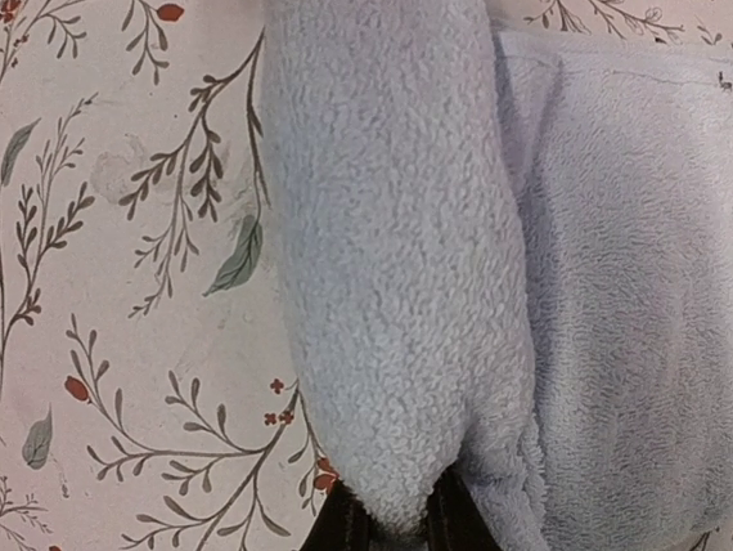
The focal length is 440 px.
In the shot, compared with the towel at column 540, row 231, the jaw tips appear lower.
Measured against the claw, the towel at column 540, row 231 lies right.
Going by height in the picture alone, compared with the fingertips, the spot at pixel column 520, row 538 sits lower.
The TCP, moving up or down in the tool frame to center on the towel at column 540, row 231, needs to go 4.3 centimeters up.
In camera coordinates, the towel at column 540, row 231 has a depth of 11.1 centimeters.
